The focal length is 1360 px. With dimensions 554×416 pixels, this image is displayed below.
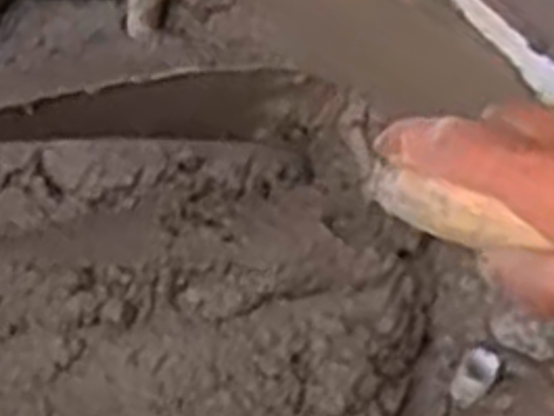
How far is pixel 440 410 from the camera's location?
0.611 m

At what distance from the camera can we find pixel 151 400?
548 millimetres

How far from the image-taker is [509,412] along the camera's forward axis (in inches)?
22.88

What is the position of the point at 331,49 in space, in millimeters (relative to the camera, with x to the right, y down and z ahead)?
(27, -78, 679)

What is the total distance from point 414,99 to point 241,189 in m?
0.111

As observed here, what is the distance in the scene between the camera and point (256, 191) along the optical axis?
618 mm

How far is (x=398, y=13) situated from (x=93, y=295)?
0.776 feet

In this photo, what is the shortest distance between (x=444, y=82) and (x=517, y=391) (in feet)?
0.552

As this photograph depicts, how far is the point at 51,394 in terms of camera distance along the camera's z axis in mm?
544

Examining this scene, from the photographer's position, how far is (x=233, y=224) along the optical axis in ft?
1.889

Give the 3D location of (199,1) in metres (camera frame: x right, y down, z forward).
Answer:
(-0.039, -0.104, 0.690)

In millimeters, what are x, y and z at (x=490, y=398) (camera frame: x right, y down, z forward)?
(92, 82, 589)

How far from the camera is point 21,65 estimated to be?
696mm

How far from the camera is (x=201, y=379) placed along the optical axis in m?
0.554

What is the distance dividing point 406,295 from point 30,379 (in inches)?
6.55

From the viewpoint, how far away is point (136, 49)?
705 mm

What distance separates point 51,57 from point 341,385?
9.52 inches
